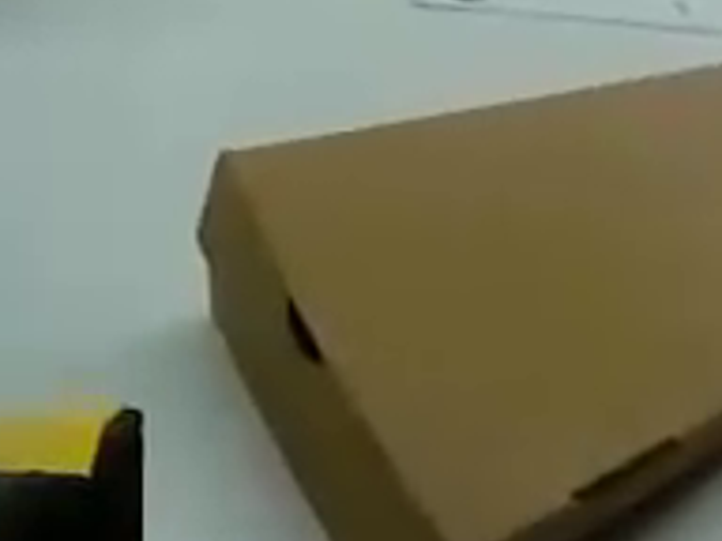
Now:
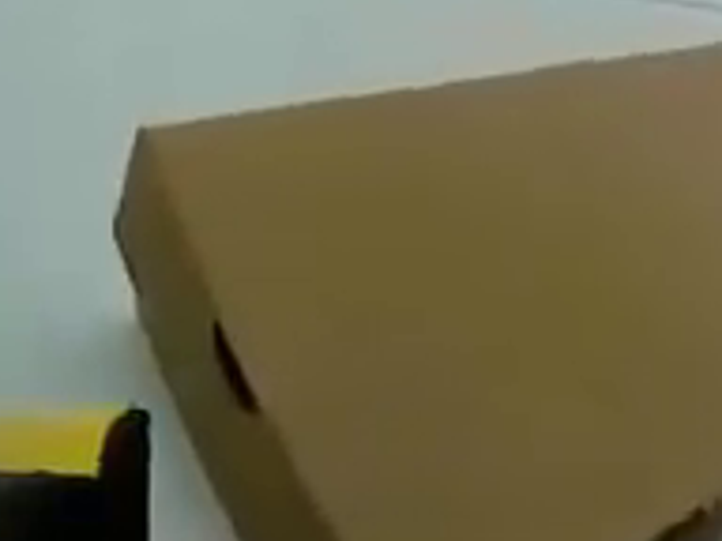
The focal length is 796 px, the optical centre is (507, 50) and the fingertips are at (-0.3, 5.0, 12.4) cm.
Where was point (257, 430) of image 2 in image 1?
[322, 378]
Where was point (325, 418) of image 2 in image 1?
[376, 365]
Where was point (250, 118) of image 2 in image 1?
[314, 142]
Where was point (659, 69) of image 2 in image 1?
[654, 90]
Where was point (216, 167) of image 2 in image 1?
[290, 181]
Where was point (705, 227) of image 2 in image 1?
[686, 220]
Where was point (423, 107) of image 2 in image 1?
[457, 129]
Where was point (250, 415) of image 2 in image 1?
[316, 367]
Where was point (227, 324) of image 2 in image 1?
[299, 300]
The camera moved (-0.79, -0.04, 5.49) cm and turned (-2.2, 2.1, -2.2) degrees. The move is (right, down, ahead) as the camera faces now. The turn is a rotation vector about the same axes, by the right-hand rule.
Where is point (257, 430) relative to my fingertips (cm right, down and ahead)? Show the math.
In image 1: (322, 378)
Lens distortion: too large to triangulate
Depth ~ 15.5 cm
Right of the camera ~ -5.5 cm
Down from the camera ~ 8.4 cm
From the fingertips = (right, down, depth) - fingertips = (-5.5, 8.4, 15.5) - (-0.3, 5.0, 12.4) = (-5.2, 3.4, 3.1) cm
Would closing now pinch that exact spot? no
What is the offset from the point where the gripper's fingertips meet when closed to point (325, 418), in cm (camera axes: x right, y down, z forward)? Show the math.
In image 1: (376, 365)
Lens distortion: too large to triangulate
Depth ~ 15.3 cm
Right of the camera ~ -3.9 cm
Down from the camera ~ 7.8 cm
From the fingertips = (right, down, depth) - fingertips = (-3.9, 7.8, 15.3) - (-0.3, 5.0, 12.4) = (-3.6, 2.8, 2.9) cm
Would closing now pinch that exact spot? no
